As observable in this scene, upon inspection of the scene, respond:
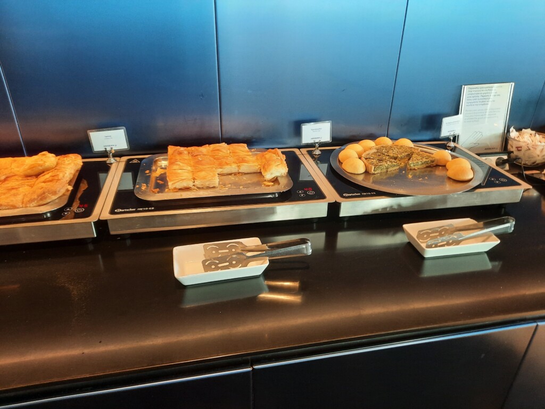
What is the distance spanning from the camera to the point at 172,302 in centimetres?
77

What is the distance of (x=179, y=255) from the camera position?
2.81 ft

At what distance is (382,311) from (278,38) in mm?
846

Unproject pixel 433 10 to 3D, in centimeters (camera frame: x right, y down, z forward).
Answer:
(51, -61, 121)

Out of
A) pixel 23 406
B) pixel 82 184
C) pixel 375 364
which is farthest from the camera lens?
pixel 82 184

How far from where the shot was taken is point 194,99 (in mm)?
1207

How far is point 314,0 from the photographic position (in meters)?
1.13

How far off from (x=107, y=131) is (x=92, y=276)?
0.50 meters

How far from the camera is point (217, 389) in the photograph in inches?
28.1

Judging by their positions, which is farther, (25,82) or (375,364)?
(25,82)

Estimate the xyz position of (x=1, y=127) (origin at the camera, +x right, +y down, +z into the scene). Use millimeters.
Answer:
(-794, -226, 1126)

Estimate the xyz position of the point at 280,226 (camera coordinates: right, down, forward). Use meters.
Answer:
(0.02, 0.06, 1.01)

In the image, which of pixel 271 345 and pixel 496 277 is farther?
pixel 496 277

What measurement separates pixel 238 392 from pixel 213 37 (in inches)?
37.1

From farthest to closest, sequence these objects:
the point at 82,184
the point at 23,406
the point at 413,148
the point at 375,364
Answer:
the point at 413,148
the point at 82,184
the point at 375,364
the point at 23,406

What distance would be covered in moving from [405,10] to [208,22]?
61cm

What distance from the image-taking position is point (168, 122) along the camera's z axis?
1228 millimetres

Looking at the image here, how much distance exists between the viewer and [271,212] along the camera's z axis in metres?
0.95

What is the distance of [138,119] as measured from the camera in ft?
3.95

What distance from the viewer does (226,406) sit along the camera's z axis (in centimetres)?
75

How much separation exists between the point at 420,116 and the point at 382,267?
738 millimetres

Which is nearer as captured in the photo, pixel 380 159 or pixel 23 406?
pixel 23 406

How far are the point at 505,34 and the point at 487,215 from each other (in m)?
0.66
